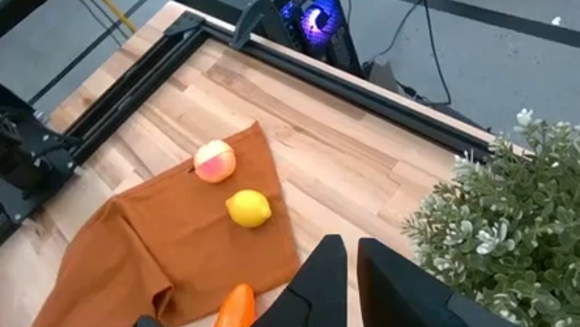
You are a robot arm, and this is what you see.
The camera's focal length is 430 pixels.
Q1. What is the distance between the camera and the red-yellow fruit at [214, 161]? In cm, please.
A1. about 53.3 centimeters

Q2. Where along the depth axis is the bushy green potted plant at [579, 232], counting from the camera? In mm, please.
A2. about 205 millimeters

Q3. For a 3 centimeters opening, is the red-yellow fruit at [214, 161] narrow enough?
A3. no

